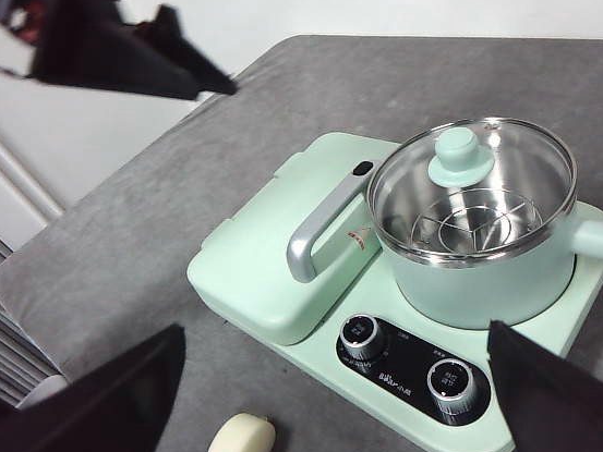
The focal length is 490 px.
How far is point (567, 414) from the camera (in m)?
0.086
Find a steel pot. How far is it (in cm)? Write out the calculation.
Pixel: (481, 230)
Opposite edges: (493, 118), (545, 307)
Apparent size = sqrt((545 - 493)^2 + (307 - 118)^2) = 196 px
Actual size ≈ 15.8 cm
Depth = focal length * actual size / apparent size = 490 * 15.8 / 196 = 39.5 cm
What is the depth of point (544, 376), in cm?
9.2
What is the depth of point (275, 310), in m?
0.428
